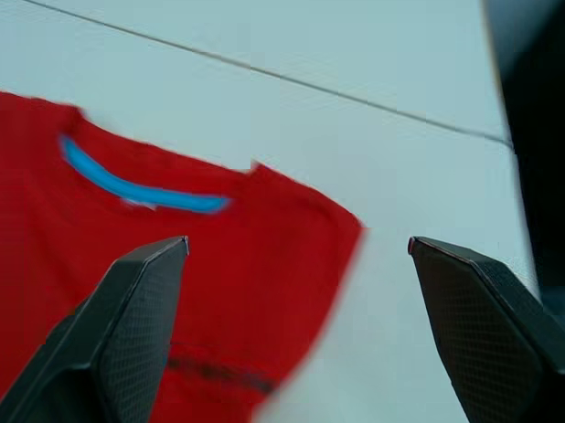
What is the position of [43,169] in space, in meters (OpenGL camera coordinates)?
(-0.145, 0.026, -0.215)

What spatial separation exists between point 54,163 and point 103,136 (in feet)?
0.110

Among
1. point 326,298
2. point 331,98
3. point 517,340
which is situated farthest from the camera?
point 331,98

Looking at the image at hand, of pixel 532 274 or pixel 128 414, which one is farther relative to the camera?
pixel 532 274

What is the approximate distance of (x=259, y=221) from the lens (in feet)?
0.714

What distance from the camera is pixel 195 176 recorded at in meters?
0.225

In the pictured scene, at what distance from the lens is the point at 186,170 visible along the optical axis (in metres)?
0.226

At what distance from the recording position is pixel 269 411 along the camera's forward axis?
0.514 ft

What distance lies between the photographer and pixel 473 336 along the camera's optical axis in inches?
2.77

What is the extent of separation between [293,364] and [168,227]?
104 millimetres

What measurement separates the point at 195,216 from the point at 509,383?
18.1 cm

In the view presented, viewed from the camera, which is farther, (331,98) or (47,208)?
(331,98)

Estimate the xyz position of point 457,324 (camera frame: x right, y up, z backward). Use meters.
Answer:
(0.037, -0.024, -0.076)

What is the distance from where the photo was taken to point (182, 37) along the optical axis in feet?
1.014

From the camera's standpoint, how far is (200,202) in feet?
0.716

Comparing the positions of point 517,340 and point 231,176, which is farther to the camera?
point 231,176

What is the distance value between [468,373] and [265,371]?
11.2 cm

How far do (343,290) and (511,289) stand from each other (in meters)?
0.135

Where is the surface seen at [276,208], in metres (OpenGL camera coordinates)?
(-0.004, 0.002, -0.221)

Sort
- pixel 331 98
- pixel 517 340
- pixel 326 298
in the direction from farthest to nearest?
pixel 331 98 → pixel 326 298 → pixel 517 340

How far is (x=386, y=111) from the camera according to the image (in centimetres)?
29.7

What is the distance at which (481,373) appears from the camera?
0.223 feet

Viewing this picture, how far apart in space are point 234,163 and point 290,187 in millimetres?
41
